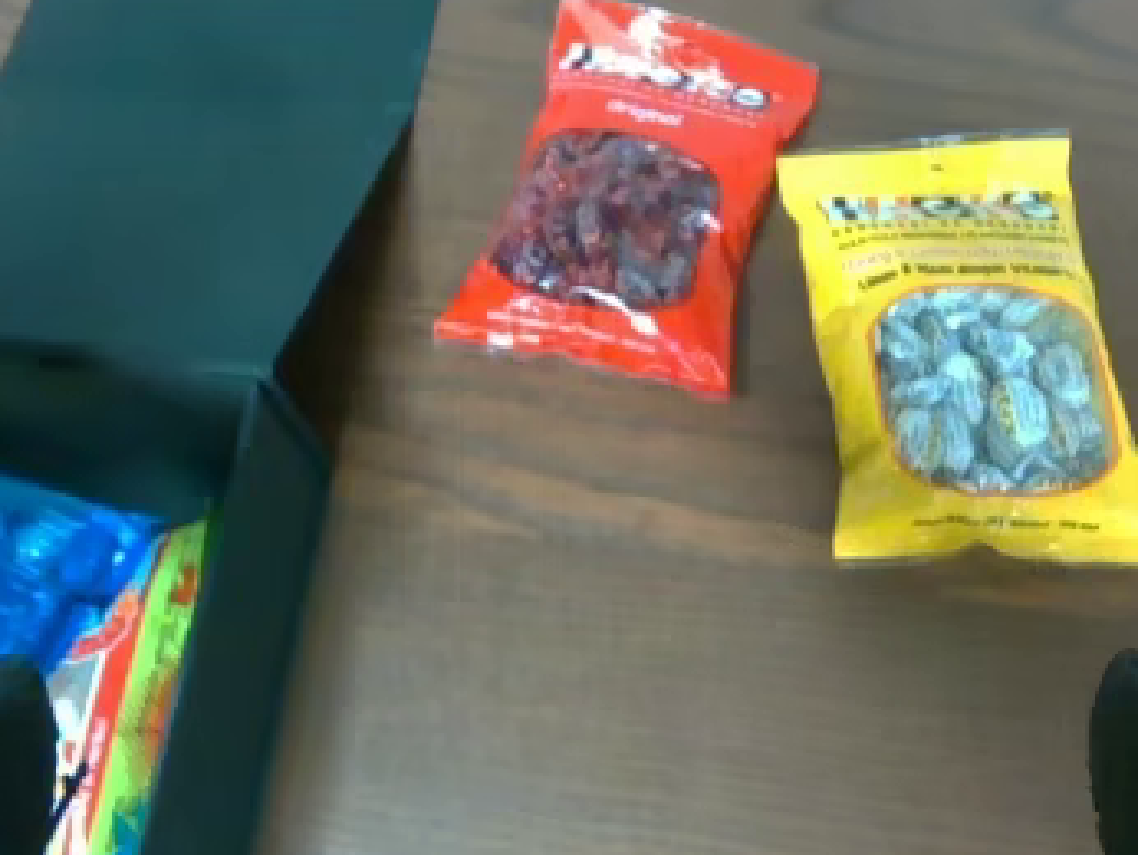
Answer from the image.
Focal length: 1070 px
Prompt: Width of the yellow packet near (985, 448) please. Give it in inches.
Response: About 3.7 inches.

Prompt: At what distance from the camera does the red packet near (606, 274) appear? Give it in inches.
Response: About 15.5 inches.

